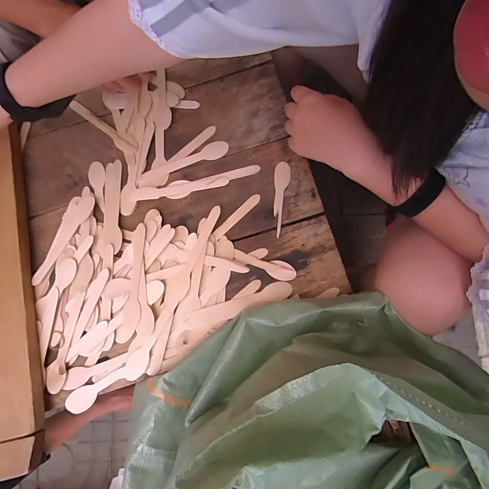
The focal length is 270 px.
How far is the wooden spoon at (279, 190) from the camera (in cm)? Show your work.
Edge pixels: (279, 162), (278, 238)
Real size across the line of sight: about 12.0 cm
Size in pixels = sqrt((279 - 278)^2 + (238 - 162)^2) = 76 px
Distance = focal length * real size / size in pixels = 270 * 12.0 / 76 = 42.6 cm
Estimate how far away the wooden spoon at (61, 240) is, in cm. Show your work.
Edge pixels: (93, 196), (32, 280)
Real size across the line of sight: about 16.2 cm
Size in pixels = sqrt((93 - 32)^2 + (280 - 196)^2) = 104 px
Distance = focal length * real size / size in pixels = 270 * 16.2 / 104 = 42.1 cm
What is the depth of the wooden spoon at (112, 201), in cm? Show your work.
Edge pixels: (114, 161), (114, 254)
Real size across the line of sight: about 14.7 cm
Size in pixels = 254 - 161 = 93 px
Distance = focal length * real size / size in pixels = 270 * 14.7 / 93 = 42.7 cm
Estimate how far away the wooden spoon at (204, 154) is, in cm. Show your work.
Edge pixels: (138, 185), (228, 145)
Real size across the line of sight: about 16.0 cm
Size in pixels = sqrt((228 - 138)^2 + (185 - 145)^2) = 98 px
Distance = focal length * real size / size in pixels = 270 * 16.0 / 98 = 44.1 cm
